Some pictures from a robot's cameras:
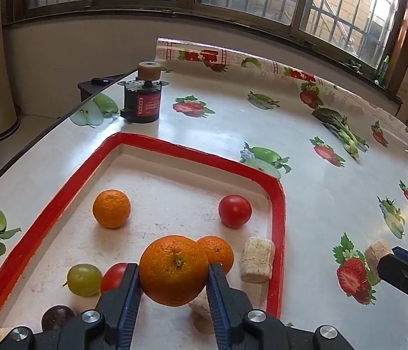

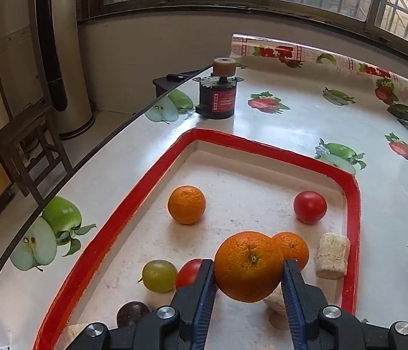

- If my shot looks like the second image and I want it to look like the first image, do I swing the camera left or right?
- right
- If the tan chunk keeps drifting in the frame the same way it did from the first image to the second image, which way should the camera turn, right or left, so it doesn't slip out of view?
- right
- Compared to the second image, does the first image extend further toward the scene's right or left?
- right
